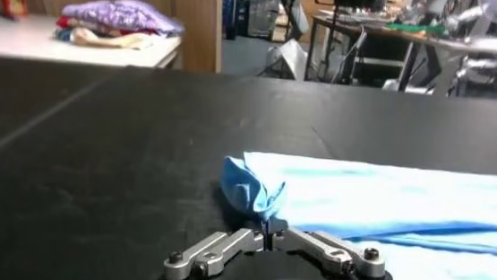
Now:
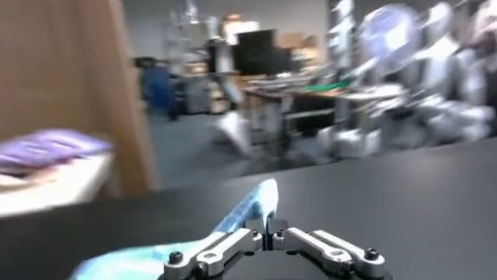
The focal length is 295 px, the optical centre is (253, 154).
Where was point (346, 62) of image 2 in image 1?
[442, 6]
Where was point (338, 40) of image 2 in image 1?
out of view
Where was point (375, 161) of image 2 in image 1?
[481, 102]
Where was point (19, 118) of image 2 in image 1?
out of view
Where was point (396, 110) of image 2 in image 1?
[492, 73]
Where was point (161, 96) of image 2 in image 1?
[225, 10]
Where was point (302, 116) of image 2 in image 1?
[368, 62]
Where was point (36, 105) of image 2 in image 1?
out of view
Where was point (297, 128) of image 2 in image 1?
[358, 75]
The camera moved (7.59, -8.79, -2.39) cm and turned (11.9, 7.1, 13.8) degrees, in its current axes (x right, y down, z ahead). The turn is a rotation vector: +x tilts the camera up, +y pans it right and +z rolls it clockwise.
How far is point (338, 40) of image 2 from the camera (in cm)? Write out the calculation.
Same point in image 1: out of view, so can't triangulate
Depth by eye ≈ 271.3 cm
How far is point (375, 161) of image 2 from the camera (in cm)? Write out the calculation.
Same point in image 1: (481, 102)
Lens distortion: small
Without the rotation = (481, 102) rotated by (-11.9, -7.1, -13.8) degrees = (413, 122)
Parallax in y = 122 - 161 = -39 px
Pixels from centre = 122 - 154 = -32 px
Depth = (focal length * move down - pixels from centre * move ahead) / parallax = (295 * (-8.79) - (-32) * (-2.39)) / (-39) = (-2593.05 - 76.48) / (-39) = -2669.53 / (-39) = 68.4 cm
